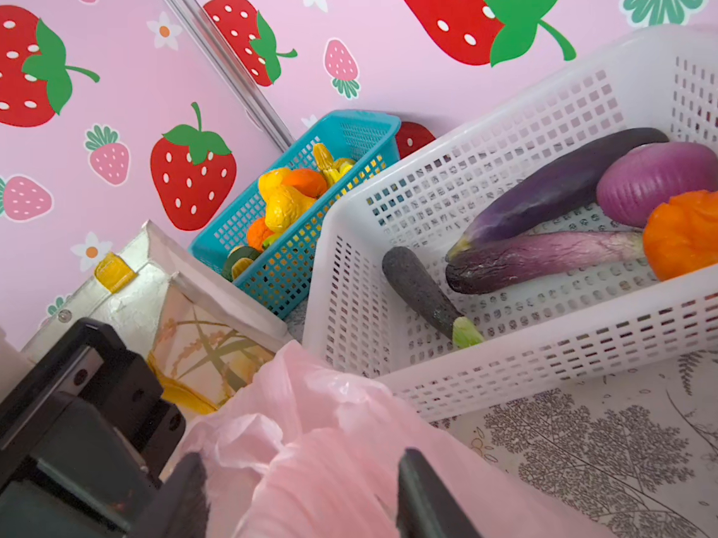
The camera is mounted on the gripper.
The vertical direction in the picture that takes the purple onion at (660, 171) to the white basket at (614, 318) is down.
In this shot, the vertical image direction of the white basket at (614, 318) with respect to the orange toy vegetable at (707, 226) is down.
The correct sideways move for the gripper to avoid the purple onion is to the left.
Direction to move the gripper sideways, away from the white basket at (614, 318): left.
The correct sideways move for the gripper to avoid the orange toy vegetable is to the left.
